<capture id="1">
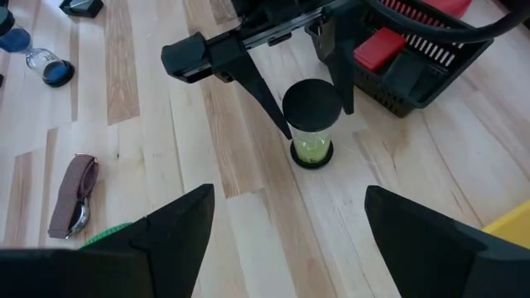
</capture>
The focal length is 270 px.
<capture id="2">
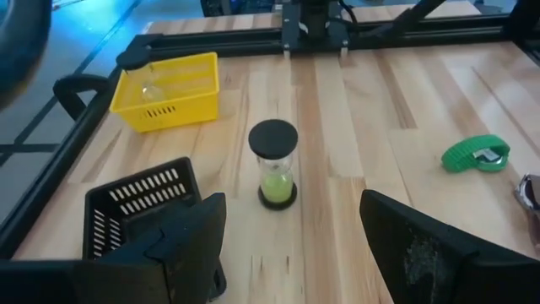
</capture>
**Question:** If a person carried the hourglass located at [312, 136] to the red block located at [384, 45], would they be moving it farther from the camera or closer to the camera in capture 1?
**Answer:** farther

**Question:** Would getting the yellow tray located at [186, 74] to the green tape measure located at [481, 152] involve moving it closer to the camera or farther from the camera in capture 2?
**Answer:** closer

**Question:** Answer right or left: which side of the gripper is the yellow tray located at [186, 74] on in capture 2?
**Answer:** left

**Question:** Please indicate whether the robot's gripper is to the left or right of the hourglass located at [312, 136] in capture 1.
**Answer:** left

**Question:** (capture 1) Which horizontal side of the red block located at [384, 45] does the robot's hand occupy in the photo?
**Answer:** left

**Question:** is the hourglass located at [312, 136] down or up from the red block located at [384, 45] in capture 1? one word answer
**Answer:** down

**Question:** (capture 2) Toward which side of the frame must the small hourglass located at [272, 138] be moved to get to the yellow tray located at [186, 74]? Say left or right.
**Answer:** left

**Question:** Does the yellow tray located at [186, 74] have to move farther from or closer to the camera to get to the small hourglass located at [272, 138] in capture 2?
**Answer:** closer

